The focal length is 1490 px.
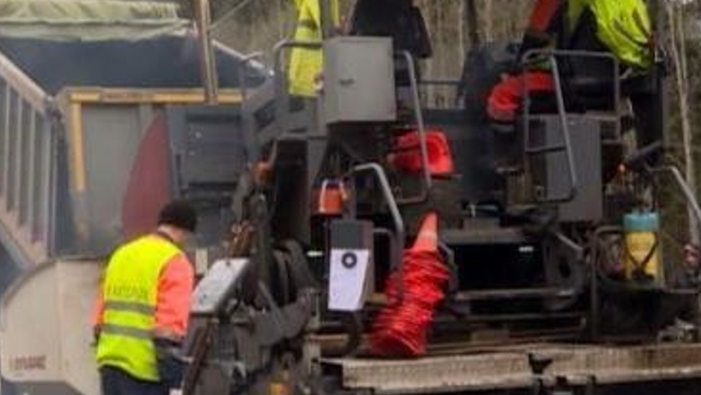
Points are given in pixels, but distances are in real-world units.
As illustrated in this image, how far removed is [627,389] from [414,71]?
69.5 inches

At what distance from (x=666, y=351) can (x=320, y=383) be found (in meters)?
1.64

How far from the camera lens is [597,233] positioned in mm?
7123

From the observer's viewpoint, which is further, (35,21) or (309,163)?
(35,21)

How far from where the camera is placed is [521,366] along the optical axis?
6244 millimetres

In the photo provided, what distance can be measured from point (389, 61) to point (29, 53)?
5.95 metres

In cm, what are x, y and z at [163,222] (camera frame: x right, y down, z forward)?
(-81, 11, 641)

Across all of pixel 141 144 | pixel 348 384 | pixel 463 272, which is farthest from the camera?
pixel 141 144

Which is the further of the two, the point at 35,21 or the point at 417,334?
the point at 35,21

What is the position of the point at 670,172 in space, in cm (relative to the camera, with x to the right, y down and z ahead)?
(157, -12, 734)

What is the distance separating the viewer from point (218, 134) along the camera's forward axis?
7599mm

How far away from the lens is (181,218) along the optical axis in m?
6.36

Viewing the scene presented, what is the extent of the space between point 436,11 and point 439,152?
207cm

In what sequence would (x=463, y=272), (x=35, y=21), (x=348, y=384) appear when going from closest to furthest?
(x=348, y=384) < (x=463, y=272) < (x=35, y=21)

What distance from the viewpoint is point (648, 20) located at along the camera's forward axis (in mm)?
7497

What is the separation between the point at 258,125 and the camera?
741 centimetres

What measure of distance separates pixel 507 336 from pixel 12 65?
5741mm

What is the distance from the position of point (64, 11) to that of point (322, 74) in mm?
6252

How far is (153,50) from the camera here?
1142 cm

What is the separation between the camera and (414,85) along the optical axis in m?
6.78

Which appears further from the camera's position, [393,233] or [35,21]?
[35,21]

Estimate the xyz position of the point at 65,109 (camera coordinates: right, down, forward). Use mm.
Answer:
(-1873, -575, 9803)

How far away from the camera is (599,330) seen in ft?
23.3
